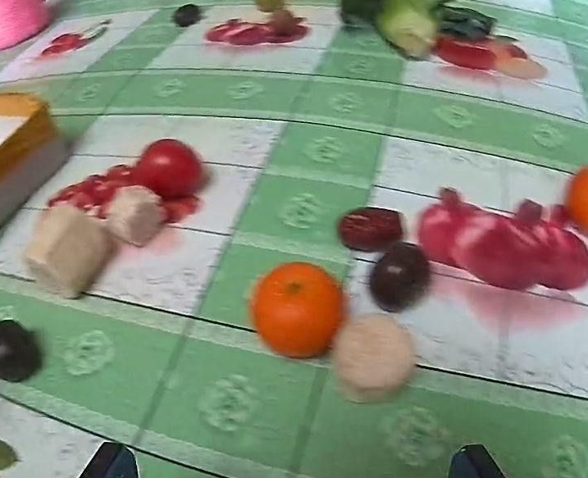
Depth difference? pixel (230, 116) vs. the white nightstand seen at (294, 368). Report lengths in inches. not in frame
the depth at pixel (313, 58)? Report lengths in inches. 14
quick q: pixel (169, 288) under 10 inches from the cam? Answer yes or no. yes
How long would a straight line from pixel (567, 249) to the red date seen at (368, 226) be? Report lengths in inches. 4
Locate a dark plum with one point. (399, 275)
